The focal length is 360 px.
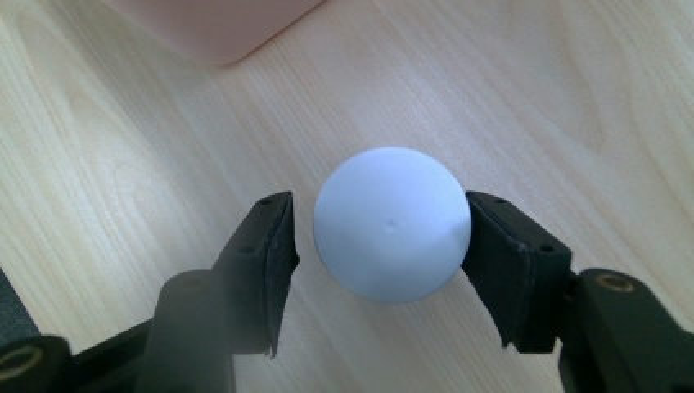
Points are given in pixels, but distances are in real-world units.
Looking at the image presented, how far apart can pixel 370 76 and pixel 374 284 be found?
9.3 cm

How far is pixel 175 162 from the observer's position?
0.152 metres

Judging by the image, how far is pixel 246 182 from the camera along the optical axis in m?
0.149

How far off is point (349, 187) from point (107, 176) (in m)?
0.126

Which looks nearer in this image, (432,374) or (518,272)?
(518,272)

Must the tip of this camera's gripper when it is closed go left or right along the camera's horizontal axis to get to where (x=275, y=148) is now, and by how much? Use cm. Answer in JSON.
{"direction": "left", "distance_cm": 3.8}

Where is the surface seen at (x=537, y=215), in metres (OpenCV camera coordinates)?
(0.076, 0.008, 0.140)

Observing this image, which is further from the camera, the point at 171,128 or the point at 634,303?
the point at 171,128

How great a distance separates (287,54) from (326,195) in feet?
0.288

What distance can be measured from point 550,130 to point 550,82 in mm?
19

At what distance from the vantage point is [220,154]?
0.493 feet

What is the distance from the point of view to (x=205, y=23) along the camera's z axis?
0.117 m

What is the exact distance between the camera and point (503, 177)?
14.1 cm

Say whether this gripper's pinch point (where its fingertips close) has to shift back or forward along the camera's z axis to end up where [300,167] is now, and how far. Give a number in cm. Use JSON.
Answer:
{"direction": "forward", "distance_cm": 3.5}

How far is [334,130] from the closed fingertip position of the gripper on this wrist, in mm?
50

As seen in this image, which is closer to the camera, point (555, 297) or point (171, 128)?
point (555, 297)

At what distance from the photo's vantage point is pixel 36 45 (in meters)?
0.158

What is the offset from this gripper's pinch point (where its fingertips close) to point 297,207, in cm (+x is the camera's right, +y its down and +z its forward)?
(-2.9, -0.2, 3.5)

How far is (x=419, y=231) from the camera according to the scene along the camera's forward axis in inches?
3.26

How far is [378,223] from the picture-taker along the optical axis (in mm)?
83

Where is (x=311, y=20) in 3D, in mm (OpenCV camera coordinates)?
(-14, -73, 147)

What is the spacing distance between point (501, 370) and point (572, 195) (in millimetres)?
75

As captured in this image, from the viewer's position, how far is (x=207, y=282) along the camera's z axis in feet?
0.224

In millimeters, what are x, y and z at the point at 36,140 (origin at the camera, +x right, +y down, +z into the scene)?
(-138, -25, 157)

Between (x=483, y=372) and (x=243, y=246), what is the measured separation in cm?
11.7
